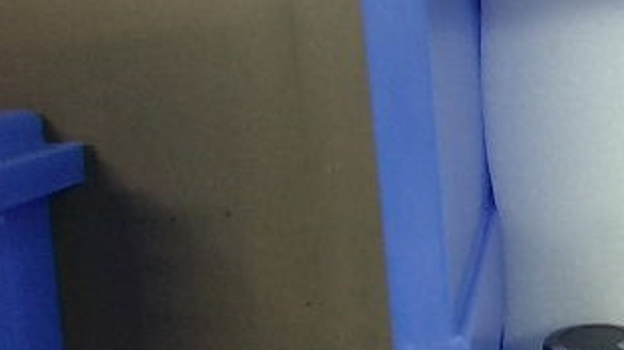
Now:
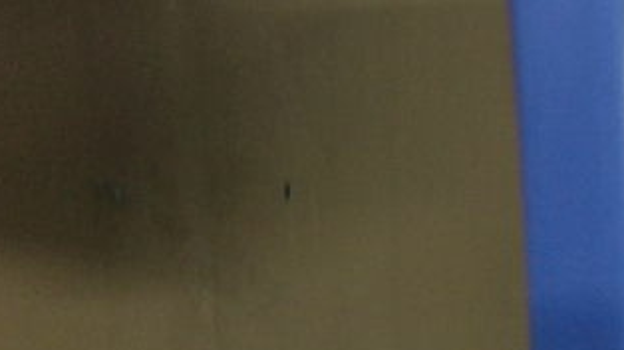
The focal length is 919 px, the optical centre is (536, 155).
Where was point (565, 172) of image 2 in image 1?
moved
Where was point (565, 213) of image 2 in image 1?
moved
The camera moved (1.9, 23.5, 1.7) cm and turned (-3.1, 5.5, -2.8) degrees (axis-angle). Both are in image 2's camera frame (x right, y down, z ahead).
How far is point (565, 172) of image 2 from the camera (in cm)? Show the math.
Same point in image 1: it moved, so can't triangulate
Depth ≈ 9.7 cm
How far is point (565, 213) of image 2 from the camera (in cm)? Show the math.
Same point in image 1: it moved, so can't triangulate
Depth ≈ 9.8 cm
